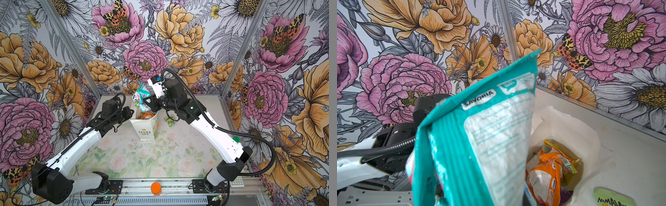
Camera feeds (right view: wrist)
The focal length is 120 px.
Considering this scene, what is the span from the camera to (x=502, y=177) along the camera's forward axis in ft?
0.203

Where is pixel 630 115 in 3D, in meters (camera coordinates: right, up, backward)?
(0.525, -0.022, -0.457)

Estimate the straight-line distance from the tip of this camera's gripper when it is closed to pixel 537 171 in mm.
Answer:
241

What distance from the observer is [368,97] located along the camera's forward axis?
44.9cm

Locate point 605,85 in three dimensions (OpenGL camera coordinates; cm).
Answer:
(42.6, 9.0, -45.9)

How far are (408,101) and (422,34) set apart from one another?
0.279 metres

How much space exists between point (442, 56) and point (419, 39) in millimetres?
96

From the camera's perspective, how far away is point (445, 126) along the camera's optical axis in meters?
0.069

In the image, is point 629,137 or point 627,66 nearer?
point 627,66

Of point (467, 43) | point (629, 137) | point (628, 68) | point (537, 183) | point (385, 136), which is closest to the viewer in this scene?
point (385, 136)

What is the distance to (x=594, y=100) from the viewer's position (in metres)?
0.534

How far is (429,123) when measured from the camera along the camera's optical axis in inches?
2.72

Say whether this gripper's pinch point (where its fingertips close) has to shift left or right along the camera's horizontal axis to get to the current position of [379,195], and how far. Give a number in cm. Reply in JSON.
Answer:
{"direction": "left", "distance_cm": 33.0}

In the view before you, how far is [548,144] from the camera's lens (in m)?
0.390

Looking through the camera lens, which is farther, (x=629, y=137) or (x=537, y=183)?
(x=629, y=137)

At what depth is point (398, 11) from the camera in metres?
0.402

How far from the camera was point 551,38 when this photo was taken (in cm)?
51.5

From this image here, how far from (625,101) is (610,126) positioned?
0.102 m

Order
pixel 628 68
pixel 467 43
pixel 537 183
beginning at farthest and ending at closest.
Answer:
pixel 467 43 > pixel 628 68 > pixel 537 183

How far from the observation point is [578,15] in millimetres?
393

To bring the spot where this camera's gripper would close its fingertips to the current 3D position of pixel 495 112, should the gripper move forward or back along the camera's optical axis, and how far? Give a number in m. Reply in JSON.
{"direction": "back", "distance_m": 0.024}

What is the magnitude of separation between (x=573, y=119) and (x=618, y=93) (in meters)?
0.357

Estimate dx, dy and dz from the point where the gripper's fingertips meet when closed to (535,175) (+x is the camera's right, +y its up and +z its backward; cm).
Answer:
(9.5, -10.7, -19.7)

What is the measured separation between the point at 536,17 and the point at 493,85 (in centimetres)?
59.7

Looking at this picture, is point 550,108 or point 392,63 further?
point 392,63

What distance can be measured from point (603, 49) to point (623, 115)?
281 millimetres

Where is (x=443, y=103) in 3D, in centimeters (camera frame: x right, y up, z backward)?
(-3.3, 0.3, -6.9)
